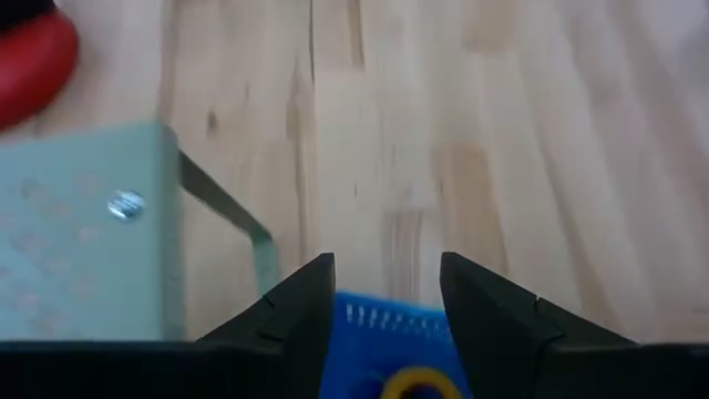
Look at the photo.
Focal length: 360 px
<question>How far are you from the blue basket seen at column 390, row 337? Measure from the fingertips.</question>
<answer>About 0.131 meters from the blue basket.</answer>
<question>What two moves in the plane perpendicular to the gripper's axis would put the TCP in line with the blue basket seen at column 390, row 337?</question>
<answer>It's 0.010 meters right and 0.099 meters down in the gripper's frame.</answer>
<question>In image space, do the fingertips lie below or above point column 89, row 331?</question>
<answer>The fingertips appear above point column 89, row 331 in the picture.</answer>
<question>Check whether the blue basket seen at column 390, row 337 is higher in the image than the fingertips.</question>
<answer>No.</answer>
